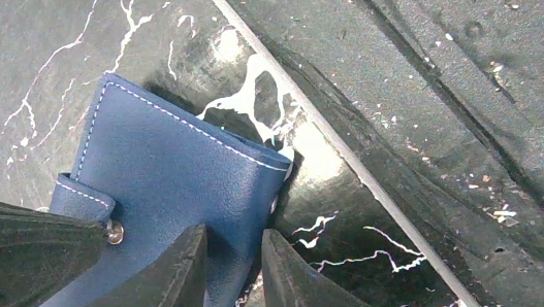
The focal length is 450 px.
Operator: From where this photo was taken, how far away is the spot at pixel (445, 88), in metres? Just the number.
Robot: 0.137
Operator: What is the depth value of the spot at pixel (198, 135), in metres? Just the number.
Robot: 0.144
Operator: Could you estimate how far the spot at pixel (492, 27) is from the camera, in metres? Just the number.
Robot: 0.131
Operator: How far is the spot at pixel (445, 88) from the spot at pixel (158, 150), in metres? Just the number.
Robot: 0.092
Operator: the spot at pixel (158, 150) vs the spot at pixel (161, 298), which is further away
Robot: spot at pixel (158, 150)
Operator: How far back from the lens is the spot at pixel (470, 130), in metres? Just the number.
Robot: 0.141
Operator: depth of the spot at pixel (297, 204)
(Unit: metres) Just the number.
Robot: 0.149
